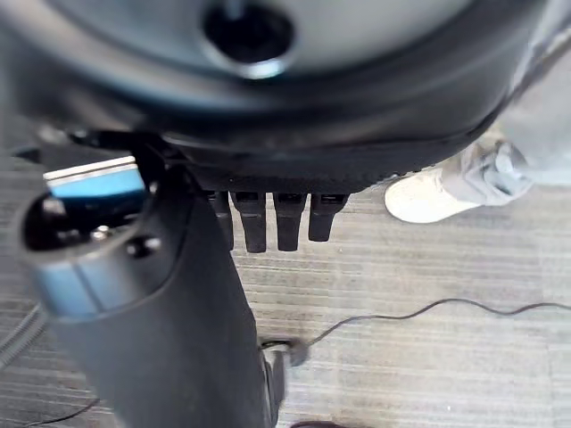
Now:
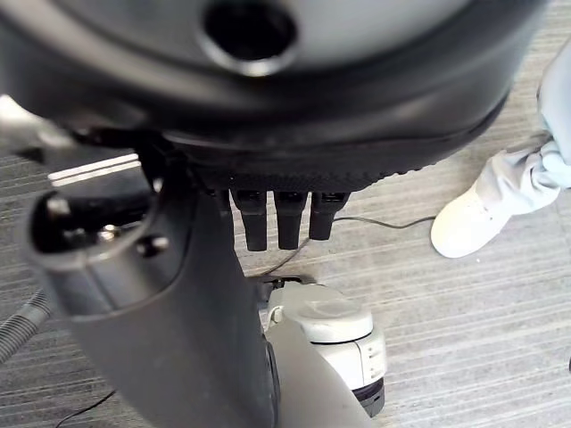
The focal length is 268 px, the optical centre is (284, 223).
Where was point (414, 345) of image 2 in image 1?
out of view
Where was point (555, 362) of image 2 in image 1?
out of view
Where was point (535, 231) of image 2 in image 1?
[511, 379]
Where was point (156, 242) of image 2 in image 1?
moved
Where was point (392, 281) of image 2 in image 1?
[350, 388]
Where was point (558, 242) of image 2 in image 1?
[533, 396]
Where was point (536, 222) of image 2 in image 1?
[514, 370]
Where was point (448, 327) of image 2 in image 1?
out of view
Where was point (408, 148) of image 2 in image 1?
on the gripper
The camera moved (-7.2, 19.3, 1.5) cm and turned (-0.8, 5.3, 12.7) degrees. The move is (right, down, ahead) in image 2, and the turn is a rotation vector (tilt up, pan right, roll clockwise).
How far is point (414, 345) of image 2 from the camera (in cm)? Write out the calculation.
Same point in image 1: out of view, so can't triangulate
Depth ≈ 58.8 cm
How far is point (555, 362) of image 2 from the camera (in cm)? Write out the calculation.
Same point in image 1: out of view, so can't triangulate
Depth ≈ 56.8 cm
